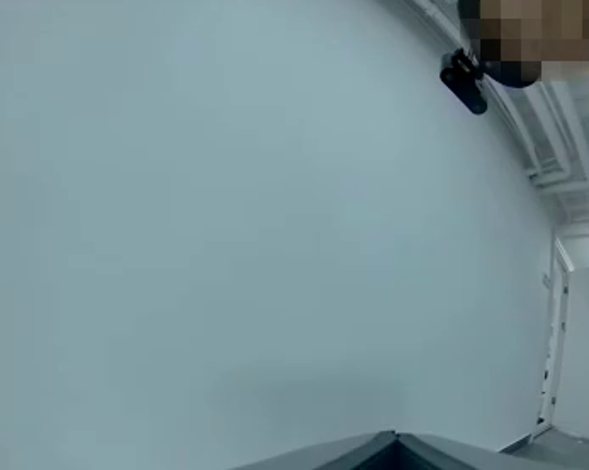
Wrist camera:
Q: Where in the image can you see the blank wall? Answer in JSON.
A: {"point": [190, 214]}
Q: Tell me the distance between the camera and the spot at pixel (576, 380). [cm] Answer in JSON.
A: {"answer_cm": 134.6}
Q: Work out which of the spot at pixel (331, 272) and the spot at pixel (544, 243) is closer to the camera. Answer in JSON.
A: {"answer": "spot at pixel (331, 272)"}
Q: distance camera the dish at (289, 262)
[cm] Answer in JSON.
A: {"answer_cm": null}
